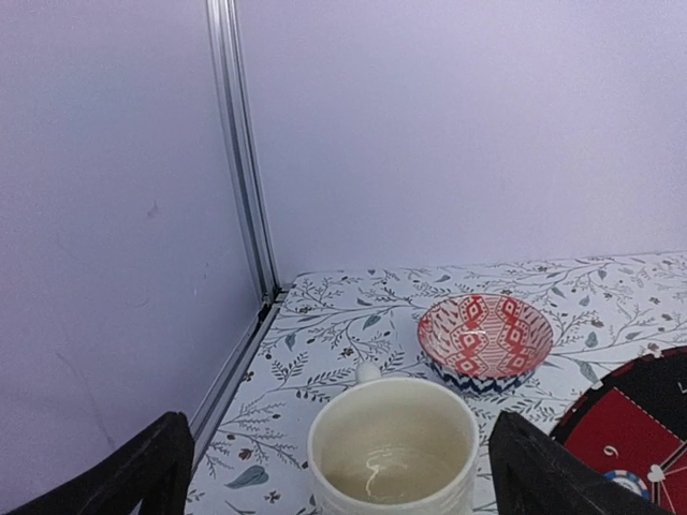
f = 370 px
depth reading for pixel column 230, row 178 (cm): 47.3
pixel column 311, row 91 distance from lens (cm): 45.8
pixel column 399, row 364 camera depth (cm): 34.4
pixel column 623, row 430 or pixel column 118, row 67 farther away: pixel column 118, row 67
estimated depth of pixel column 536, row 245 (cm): 49.3
